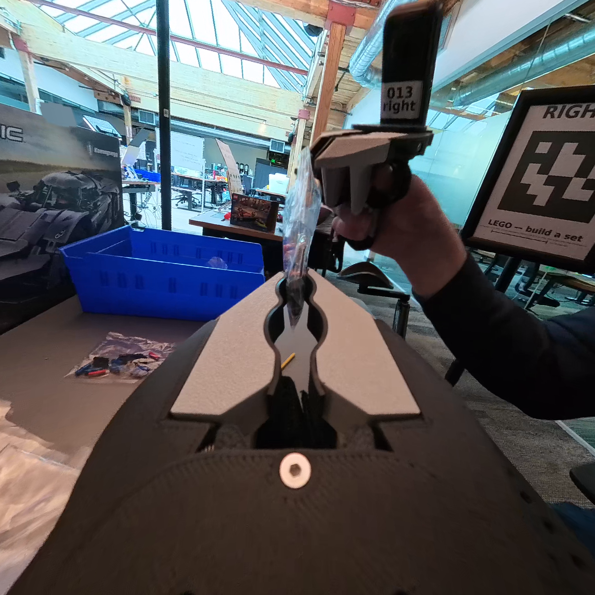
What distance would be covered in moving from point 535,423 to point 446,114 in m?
3.969

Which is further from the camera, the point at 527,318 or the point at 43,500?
the point at 527,318

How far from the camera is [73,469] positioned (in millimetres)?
160

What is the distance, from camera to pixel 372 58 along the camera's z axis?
124.03 inches

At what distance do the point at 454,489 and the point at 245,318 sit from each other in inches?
2.94

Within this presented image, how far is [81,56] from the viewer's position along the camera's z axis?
15.602ft

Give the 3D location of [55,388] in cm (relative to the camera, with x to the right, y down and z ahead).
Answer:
(-25.2, 9.5, 26.0)

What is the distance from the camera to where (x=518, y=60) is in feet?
8.823

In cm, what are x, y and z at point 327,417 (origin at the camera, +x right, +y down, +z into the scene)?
(0.9, 3.7, 7.6)

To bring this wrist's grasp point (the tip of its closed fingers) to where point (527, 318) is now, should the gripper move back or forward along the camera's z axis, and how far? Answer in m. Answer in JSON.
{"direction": "forward", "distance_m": 0.139}

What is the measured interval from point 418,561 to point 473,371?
0.347m

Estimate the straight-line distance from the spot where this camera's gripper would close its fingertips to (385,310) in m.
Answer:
2.601

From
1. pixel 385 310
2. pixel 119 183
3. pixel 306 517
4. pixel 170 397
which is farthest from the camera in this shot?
pixel 385 310

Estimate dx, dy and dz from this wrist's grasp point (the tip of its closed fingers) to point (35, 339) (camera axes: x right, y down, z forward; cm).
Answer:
(-33.4, 6.9, 16.6)

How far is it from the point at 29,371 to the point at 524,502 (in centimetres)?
50.7

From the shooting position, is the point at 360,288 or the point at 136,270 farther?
the point at 360,288

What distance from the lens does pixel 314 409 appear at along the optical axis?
0.948ft

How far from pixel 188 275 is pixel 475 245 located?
65.0 centimetres

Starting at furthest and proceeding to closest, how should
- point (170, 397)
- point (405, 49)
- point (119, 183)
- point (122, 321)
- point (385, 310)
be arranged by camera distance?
1. point (385, 310)
2. point (119, 183)
3. point (122, 321)
4. point (405, 49)
5. point (170, 397)

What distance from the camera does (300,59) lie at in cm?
494.3

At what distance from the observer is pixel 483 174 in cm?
293.6

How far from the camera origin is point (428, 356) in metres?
1.881

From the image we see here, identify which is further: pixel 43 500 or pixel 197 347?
pixel 43 500

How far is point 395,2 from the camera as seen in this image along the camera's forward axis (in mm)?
2374

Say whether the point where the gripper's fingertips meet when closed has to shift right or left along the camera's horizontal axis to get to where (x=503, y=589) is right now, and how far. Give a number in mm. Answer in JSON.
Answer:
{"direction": "right", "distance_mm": 30}

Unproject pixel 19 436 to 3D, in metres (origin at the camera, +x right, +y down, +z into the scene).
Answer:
(-0.230, 0.115, 0.206)

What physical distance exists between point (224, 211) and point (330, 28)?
120.34 inches
